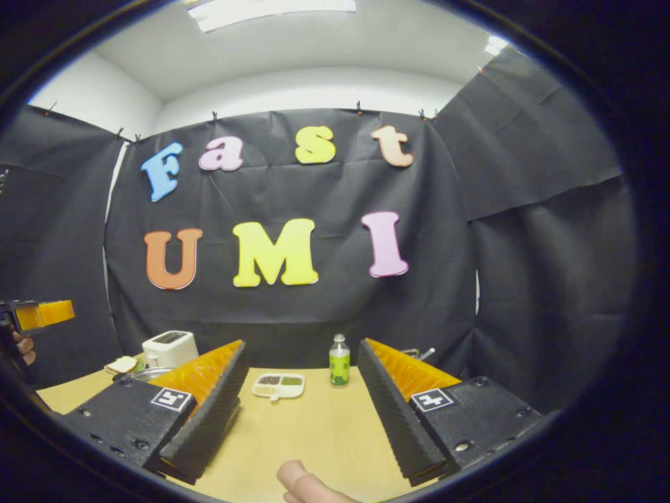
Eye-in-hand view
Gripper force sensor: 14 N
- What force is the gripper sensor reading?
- 14 N
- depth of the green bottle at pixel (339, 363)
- 22.8 inches.
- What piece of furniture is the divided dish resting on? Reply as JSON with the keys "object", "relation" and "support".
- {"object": "divided dish", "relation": "on", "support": "table"}
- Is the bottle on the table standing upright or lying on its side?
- Standing upright
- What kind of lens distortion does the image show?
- Fisheye, with dark rounded edges
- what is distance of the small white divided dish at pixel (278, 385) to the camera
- 22.5 inches.
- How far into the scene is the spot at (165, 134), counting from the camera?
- 35.0 inches.
